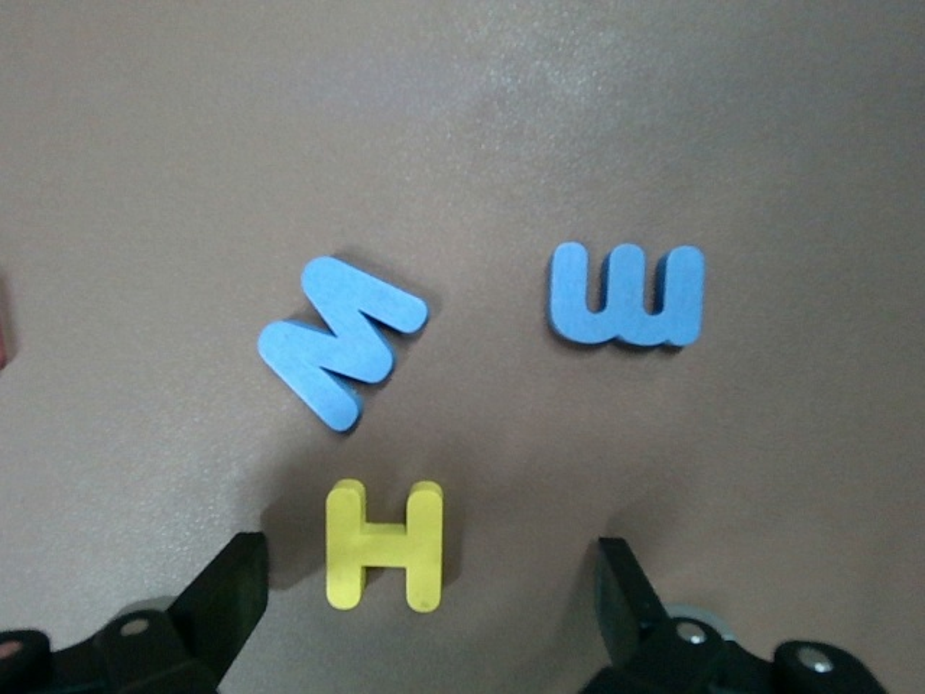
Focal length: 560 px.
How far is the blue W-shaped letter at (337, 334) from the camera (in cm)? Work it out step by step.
Real size ≈ 3.4 cm
Edges: (297, 393), (376, 279)
Size in pixels = √((376 − 297)² + (393 − 279)²) = 139 px
Distance from the camera = focal length × real size / size in pixels = 560 × 3.4 / 139 = 13.7 cm
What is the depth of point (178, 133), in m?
0.142
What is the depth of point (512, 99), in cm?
13.9
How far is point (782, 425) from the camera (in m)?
0.143
